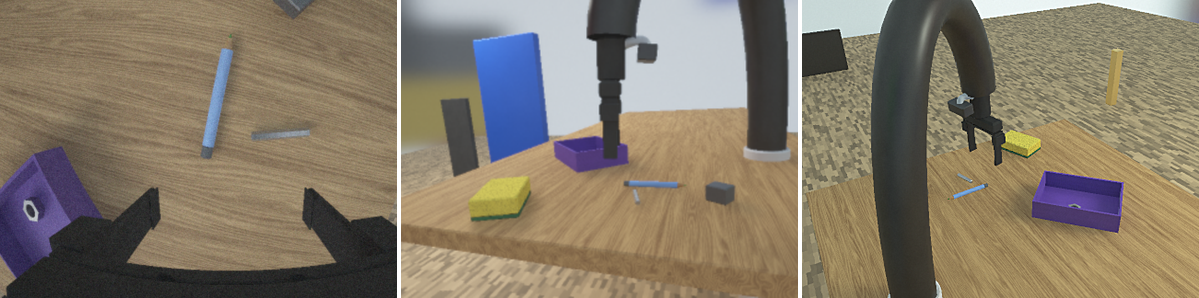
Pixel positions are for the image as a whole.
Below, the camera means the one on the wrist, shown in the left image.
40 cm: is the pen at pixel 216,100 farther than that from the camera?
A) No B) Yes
A

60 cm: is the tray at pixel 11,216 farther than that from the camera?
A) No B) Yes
A

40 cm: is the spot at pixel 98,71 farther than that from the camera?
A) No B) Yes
A

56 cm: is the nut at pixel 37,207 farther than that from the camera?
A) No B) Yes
A

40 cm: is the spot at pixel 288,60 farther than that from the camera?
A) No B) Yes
A

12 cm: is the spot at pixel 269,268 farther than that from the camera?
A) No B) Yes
B

